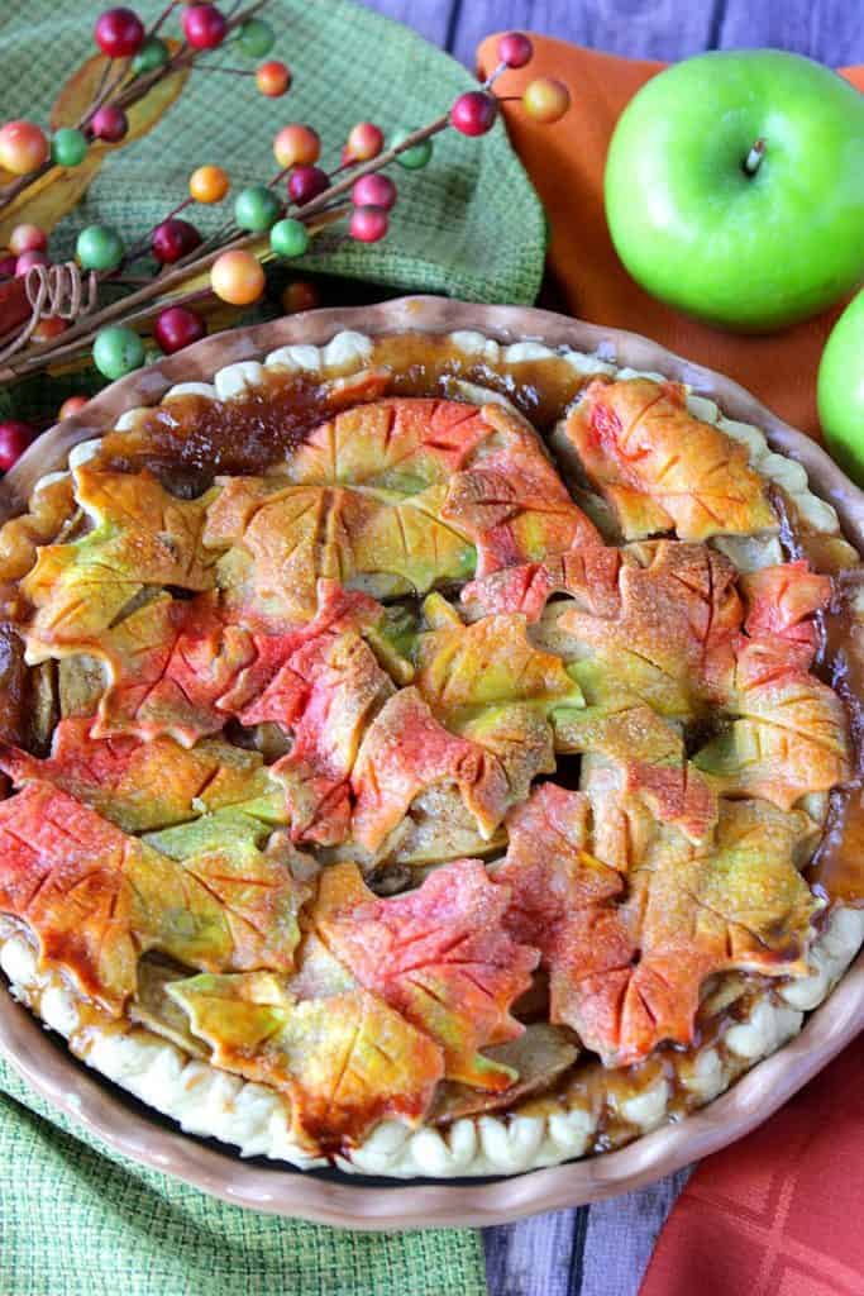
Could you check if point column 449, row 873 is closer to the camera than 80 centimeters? yep
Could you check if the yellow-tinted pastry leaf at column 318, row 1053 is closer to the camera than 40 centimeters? nope
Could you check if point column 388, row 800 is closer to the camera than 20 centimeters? nope
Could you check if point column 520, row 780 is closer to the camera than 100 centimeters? yep
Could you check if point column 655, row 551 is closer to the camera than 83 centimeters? yep
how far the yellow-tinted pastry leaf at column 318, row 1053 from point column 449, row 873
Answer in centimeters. 5.6 centimeters
